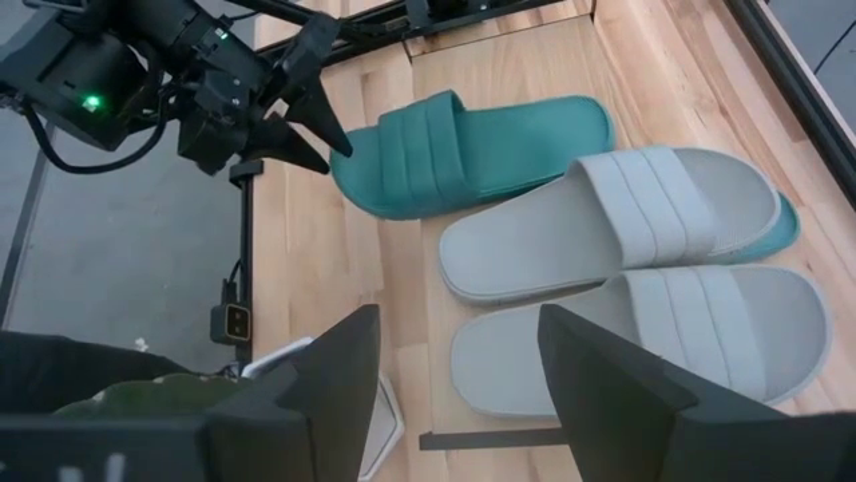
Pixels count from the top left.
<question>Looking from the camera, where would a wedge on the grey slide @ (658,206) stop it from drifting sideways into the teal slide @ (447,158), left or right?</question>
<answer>Left.</answer>
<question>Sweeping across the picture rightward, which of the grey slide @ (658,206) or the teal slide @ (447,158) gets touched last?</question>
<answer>The grey slide.</answer>
